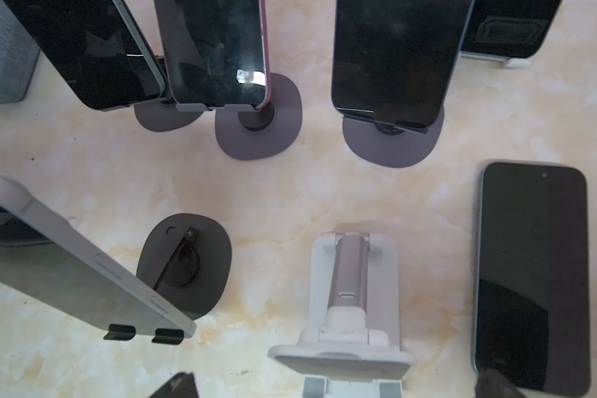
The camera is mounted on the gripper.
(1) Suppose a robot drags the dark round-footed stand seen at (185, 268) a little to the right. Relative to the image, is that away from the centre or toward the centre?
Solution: toward the centre
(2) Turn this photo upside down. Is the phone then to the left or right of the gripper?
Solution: left
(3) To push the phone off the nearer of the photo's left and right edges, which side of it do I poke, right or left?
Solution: left
